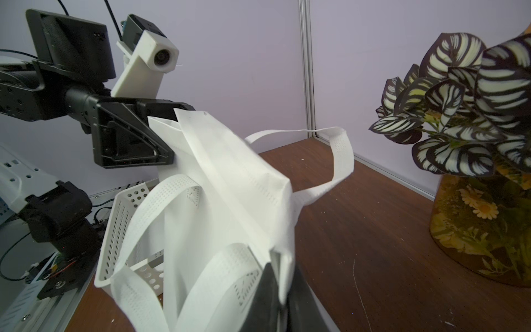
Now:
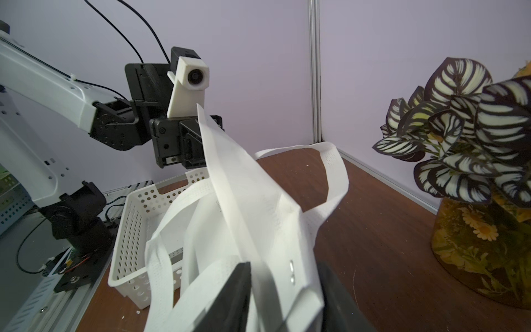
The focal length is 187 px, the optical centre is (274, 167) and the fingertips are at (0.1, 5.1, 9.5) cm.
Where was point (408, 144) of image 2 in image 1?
[405, 121]
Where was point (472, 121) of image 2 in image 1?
[470, 93]
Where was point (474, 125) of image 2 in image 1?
[473, 96]
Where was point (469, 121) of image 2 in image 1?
[467, 93]
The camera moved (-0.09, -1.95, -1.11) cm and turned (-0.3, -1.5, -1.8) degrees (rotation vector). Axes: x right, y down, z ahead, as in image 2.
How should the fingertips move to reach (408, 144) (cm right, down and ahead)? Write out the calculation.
In image 1: (405, 121)
Lens distortion: small, but non-square pixels can throw off triangulation
Estimated depth ≈ 22.1 cm
Right of the camera = (x − centre x) × depth / focal length = (408 − 274) × 22.1 / 187 = 15.8 cm
Down from the camera = (y − centre y) × depth / focal length = (144 − 167) × 22.1 / 187 = -2.7 cm
Offset = (right, down, depth) − fingertips = (15.8, -2.7, 22.1) − (0.1, 5.1, 9.5) = (15.7, -7.8, 12.6) cm
Between the fingers? no
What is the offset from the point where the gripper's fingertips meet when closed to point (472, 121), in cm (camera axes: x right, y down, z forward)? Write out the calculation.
In image 1: (470, 93)
Lens distortion: small
Without the rotation = (470, 93) rotated by (0.3, 1.5, 1.8) degrees = (483, 96)
Shift in y = 96 − 121 = -25 px
Pixels from centre = 96 − 167 = -71 px
Depth = (focal length × move down − pixels from centre × move ahead) / shift = (187 × (-1.95) − (-71) × (-1.11)) / (-25) = (-364.65 − 78.81) / (-25) = -443.46 / (-25) = 17.7 cm
Right of the camera ≈ 18.8 cm
Down from the camera ≈ -4.1 cm
Offset = (right, down, depth) − fingertips = (18.8, -4.1, 17.7) − (0.1, 5.1, 9.5) = (18.7, -9.2, 8.2) cm
Between the fingers? no
